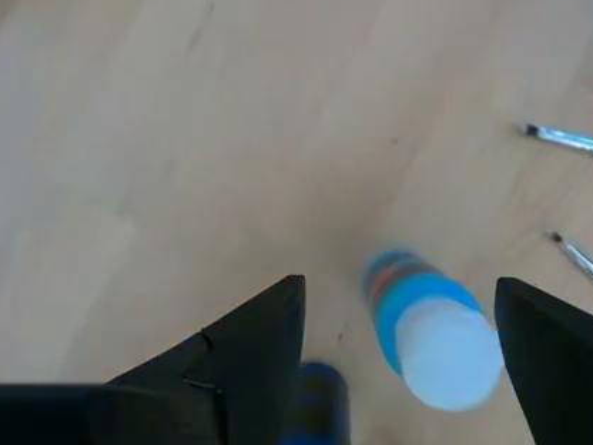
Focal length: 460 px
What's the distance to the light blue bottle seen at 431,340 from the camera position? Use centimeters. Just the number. 11.6
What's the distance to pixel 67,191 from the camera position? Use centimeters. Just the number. 22.4
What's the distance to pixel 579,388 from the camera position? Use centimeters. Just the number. 6.8
